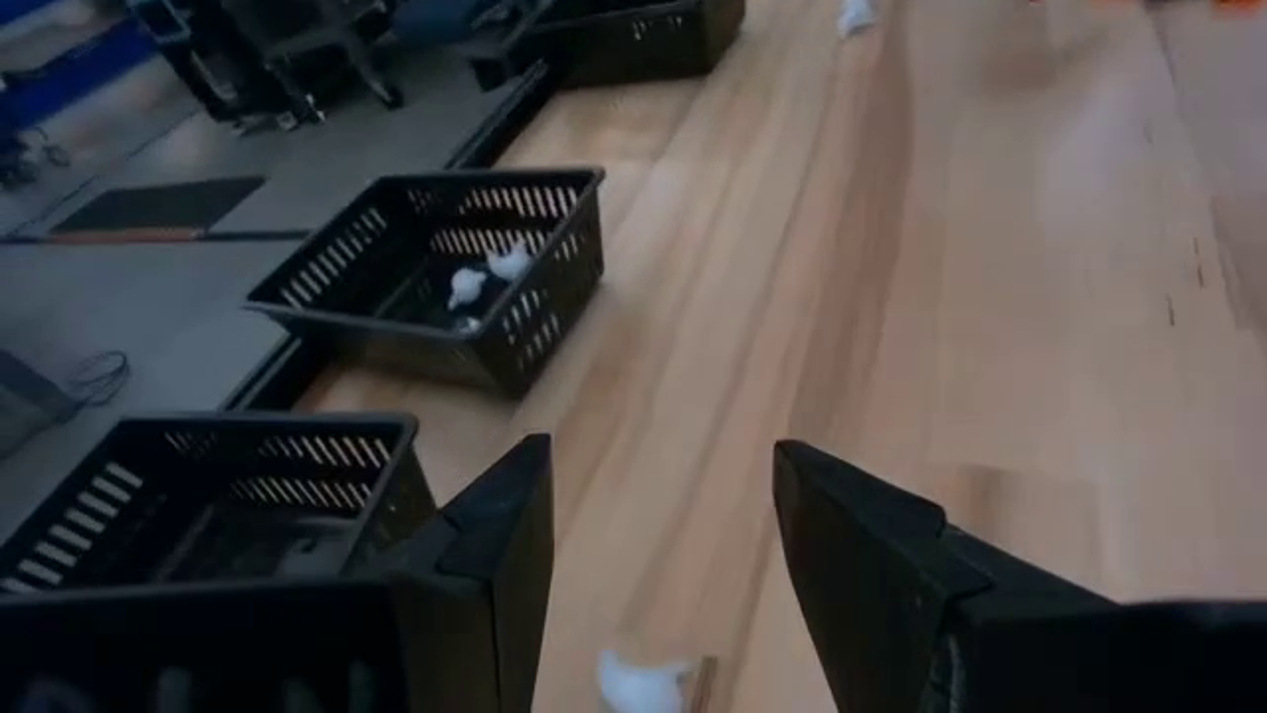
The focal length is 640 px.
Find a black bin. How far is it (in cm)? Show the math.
Pixel: (353, 294)
Edge pixels: (264, 283), (596, 283)
Size in the image = 596 - 264 = 332 px
True size: about 16.5 cm
Distance = focal length * true size / size in the image = 640 * 16.5 / 332 = 31.8 cm
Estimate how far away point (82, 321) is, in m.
2.512
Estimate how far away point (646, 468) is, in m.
0.236
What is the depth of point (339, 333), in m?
0.283
